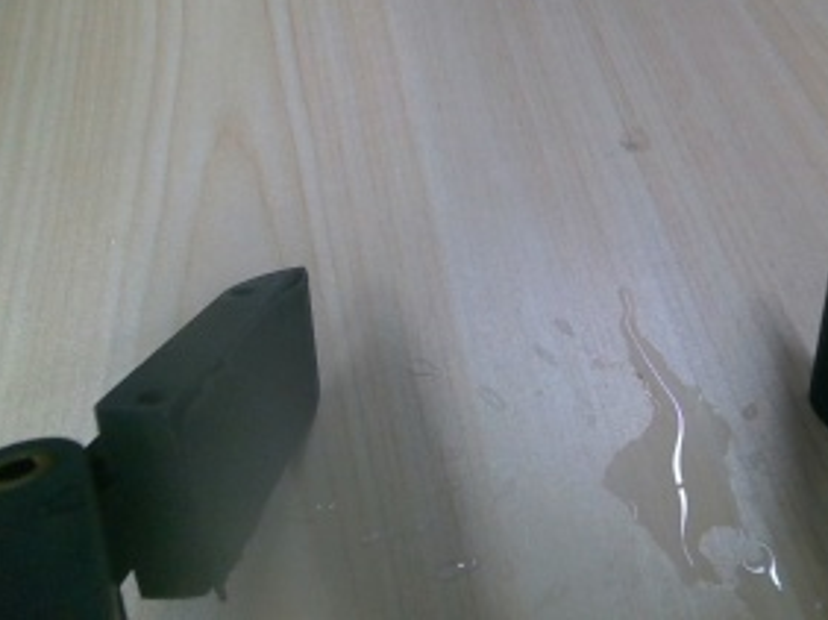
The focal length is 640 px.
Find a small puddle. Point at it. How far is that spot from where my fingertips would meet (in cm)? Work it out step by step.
Where the fingertips would meet: pixel (557, 303), depth ≈ 11.2 cm
Small puddle: pixel (665, 477), depth ≈ 9.6 cm
Ahead = object depth − fingertip depth = 9.6 − 11.2 = -1.6 cm
Right of the fingertips ≈ 1.5 cm
Down from the fingertips ≈ 2.5 cm
Distance = √(ahead² + right² + down²) = √((-1.6)² + 1.5² + 2.5²) = 3.3 cm
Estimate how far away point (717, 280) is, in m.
0.112
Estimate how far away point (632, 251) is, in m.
0.115
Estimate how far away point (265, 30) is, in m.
0.144
